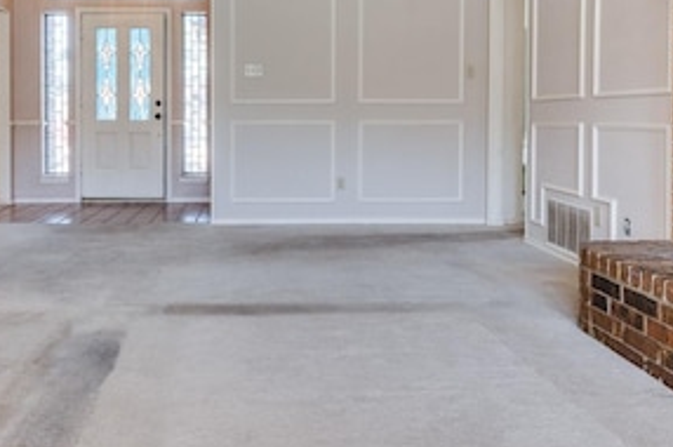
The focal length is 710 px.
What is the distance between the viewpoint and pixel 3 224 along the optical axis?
541 cm

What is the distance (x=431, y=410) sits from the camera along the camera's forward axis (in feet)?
7.05

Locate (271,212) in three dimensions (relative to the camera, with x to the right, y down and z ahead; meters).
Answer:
(-0.54, -0.10, 5.72)

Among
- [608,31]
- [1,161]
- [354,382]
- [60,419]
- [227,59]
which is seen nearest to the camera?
[60,419]

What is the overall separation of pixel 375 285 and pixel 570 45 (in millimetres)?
1890

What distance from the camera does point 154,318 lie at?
298 centimetres

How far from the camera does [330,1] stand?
215 inches

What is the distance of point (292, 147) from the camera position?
5.67 m

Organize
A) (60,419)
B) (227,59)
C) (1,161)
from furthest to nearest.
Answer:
(1,161) > (227,59) > (60,419)

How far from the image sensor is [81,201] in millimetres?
7053

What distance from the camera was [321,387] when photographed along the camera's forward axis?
2.30 meters

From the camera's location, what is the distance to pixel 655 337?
2.42m

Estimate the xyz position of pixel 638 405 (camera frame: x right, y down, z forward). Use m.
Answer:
(0.86, 0.51, 2.23)

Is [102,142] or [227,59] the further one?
[102,142]

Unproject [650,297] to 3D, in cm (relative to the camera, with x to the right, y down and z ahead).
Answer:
(99, 22, 243)

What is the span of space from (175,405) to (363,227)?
3570mm

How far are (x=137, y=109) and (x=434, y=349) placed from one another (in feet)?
17.2

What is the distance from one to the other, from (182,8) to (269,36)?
6.27 ft

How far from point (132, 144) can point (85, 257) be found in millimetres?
3139

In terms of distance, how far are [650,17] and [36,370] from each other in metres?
3.02

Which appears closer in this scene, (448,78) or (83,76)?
(448,78)

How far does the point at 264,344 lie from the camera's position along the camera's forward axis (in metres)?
2.69
